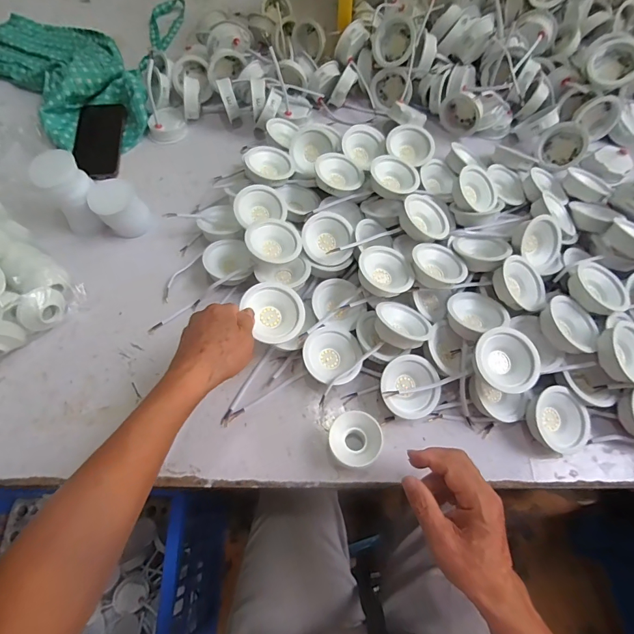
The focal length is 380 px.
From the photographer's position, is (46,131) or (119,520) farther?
(46,131)

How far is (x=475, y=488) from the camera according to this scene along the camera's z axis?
1.093 ft

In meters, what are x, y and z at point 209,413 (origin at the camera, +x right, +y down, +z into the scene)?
(-0.130, 0.117, 0.463)

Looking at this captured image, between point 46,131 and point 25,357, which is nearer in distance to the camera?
point 25,357

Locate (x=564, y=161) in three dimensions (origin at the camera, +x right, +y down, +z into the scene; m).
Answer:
(0.396, -0.249, 0.611)

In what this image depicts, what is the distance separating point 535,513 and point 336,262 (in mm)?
1019

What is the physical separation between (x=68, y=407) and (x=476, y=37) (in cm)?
78.9

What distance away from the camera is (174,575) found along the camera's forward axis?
66.8 centimetres

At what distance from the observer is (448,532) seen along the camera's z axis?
32.3cm

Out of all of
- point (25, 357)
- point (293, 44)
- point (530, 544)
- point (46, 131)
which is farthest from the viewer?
point (530, 544)

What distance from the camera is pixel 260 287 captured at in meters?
0.430

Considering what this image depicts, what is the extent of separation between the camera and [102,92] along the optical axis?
682 mm

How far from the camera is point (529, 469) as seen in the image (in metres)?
0.431

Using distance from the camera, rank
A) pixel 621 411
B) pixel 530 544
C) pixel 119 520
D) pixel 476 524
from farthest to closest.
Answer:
1. pixel 530 544
2. pixel 621 411
3. pixel 476 524
4. pixel 119 520

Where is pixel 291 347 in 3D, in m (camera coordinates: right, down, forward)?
(-0.030, 0.036, 0.461)

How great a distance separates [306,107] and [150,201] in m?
0.313

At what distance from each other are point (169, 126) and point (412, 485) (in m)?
0.659

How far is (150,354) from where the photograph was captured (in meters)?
0.497

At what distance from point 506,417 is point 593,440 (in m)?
0.105

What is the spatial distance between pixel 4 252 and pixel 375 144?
21.20 inches

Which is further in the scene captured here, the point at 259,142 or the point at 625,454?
the point at 259,142

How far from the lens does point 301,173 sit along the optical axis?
56.3cm

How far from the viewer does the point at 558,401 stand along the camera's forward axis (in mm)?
438
